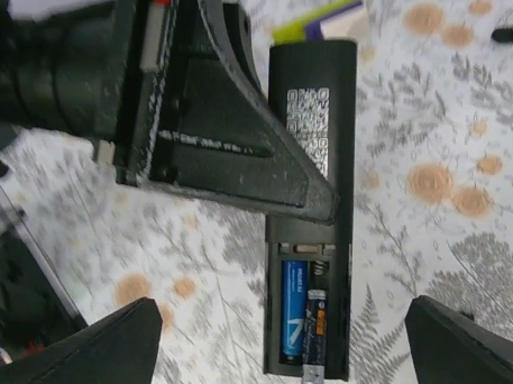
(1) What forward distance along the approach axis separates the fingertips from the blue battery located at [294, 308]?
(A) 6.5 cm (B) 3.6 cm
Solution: (B) 3.6 cm
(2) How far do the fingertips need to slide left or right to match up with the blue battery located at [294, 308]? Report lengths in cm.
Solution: Right by 0.5 cm
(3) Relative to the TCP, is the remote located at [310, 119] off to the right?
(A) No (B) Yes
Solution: (B) Yes
